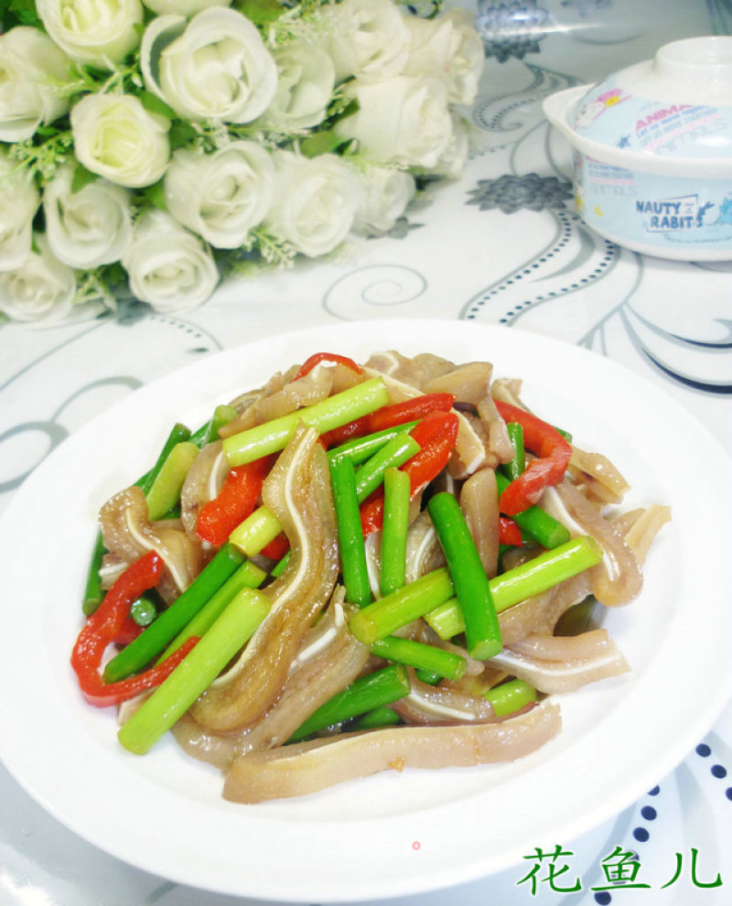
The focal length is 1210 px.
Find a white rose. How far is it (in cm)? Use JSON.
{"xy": [209, 66], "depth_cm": 49.1}
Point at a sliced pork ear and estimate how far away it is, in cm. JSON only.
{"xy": [385, 754], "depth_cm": 31.7}
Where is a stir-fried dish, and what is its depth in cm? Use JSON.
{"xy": [360, 576], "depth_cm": 34.6}
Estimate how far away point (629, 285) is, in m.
0.541
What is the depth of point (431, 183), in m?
0.662
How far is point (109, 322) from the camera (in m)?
0.567
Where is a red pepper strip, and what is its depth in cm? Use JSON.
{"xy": [110, 631], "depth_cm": 35.3}
